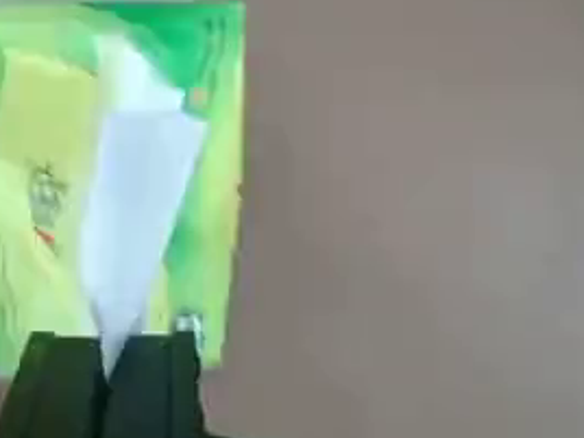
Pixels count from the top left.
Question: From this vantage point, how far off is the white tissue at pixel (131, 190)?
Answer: 6.1 in

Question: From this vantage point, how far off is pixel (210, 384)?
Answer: 14.6 in

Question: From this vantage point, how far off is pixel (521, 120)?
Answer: 15.5 in

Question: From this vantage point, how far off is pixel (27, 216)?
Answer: 9.9 in

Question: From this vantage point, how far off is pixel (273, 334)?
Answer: 14.8 in

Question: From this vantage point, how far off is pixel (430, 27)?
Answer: 14.2 in

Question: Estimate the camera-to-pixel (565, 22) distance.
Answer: 15.2 in

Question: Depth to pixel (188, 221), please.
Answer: 11.3 in

